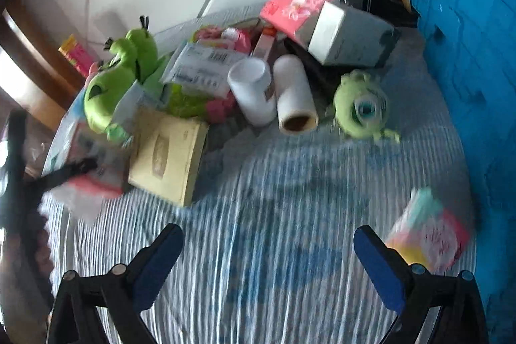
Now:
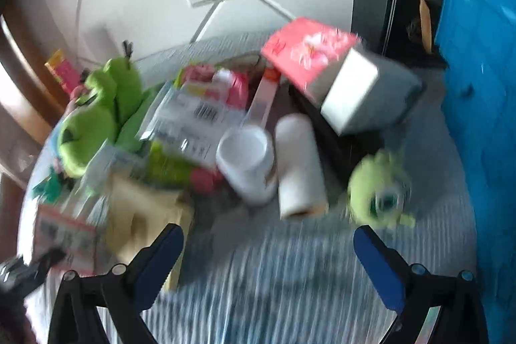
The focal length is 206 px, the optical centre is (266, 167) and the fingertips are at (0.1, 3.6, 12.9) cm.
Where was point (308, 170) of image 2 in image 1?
[300, 89]
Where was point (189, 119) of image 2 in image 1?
[205, 62]
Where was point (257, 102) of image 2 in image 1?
[258, 49]
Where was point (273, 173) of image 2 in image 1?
[272, 93]
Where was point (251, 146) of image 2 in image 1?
[253, 68]
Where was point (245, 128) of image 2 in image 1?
[248, 59]
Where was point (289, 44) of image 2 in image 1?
[281, 7]
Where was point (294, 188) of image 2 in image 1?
[289, 100]
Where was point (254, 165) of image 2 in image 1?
[255, 79]
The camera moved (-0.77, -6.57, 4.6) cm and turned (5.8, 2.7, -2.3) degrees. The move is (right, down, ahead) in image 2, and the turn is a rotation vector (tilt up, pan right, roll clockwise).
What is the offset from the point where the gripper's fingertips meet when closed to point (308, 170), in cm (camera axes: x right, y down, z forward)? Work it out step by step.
In image 1: (300, 89)
Lens distortion: too large to triangulate
Depth ≈ 18.2 cm
Right of the camera = (x - centre x) × depth / focal length = (308 - 266) × 18.2 / 206 = 3.7 cm
Down from the camera = (y - centre y) × depth / focal length = (170 - 167) × 18.2 / 206 = 0.3 cm
From the fingertips = (right, down, depth) - fingertips = (3.7, 0.3, 18.2) - (0.1, 3.6, 12.9) = (3.6, -3.3, 5.3) cm
Between the fingers? no
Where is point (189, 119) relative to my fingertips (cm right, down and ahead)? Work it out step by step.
In image 1: (205, 62)
Lens distortion: too large to triangulate
Depth ≈ 19.6 cm
Right of the camera ≈ -7.8 cm
Down from the camera ≈ -4.9 cm
From the fingertips = (right, down, depth) - fingertips = (-7.8, -4.9, 19.6) - (0.1, 3.6, 12.9) = (-7.9, -8.5, 6.7) cm
Between the fingers? no
